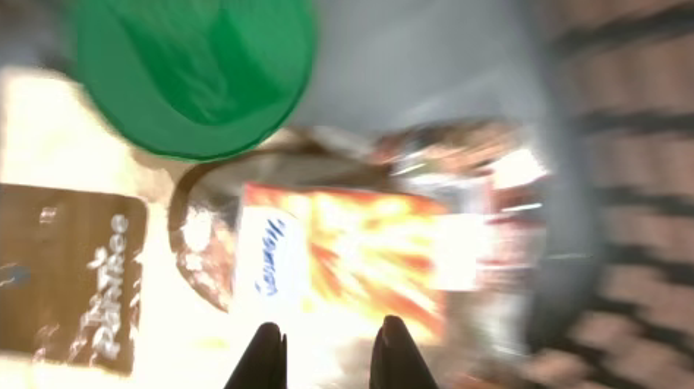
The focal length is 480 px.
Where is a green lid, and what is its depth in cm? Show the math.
Pixel: (192, 18)
Edge pixels: (72, 40), (315, 40)
Span in pixels = 315 - 72 = 243 px
True span ~ 6.2 cm
Depth = focal length * true span / span in pixels = 480 * 6.2 / 243 = 12.2 cm
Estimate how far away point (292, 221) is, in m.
0.174
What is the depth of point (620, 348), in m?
0.208
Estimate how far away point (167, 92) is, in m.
0.125
